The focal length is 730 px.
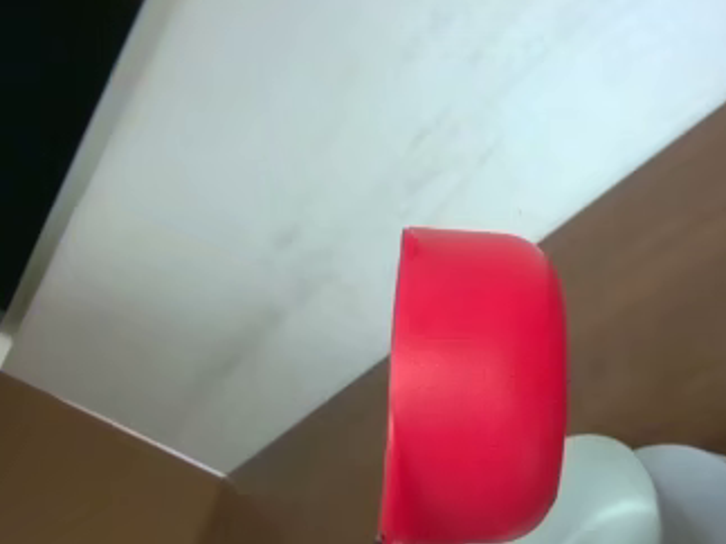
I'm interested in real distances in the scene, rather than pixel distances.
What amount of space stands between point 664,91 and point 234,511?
2.439 feet

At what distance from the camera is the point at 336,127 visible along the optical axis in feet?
2.092

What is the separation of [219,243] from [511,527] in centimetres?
70.0

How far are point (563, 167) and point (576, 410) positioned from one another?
222mm

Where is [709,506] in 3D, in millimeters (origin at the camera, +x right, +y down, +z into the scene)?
(146, 99, 295)

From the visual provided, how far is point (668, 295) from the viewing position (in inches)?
18.18

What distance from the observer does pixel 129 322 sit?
90.3 cm

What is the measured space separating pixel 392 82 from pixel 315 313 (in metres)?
0.302

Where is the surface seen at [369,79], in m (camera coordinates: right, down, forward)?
(0.006, -0.153, 0.597)

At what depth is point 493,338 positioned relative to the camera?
9.4cm

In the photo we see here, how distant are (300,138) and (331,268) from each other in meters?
0.154

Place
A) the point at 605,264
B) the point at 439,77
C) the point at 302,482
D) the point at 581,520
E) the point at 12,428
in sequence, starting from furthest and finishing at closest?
the point at 12,428, the point at 302,482, the point at 439,77, the point at 605,264, the point at 581,520

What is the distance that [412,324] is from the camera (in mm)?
96

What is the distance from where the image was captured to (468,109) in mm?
593

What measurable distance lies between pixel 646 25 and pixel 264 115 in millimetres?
316

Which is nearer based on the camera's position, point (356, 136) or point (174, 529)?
point (356, 136)

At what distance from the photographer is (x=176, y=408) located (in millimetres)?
1015

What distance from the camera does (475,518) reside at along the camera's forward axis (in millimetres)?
92

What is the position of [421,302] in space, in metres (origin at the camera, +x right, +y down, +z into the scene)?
(0.008, 0.004, 0.098)

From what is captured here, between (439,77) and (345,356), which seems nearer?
(439,77)

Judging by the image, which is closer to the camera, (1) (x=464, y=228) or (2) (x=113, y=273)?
(1) (x=464, y=228)

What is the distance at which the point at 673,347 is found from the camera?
1.409ft

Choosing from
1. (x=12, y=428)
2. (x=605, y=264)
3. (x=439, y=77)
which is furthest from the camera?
(x=12, y=428)
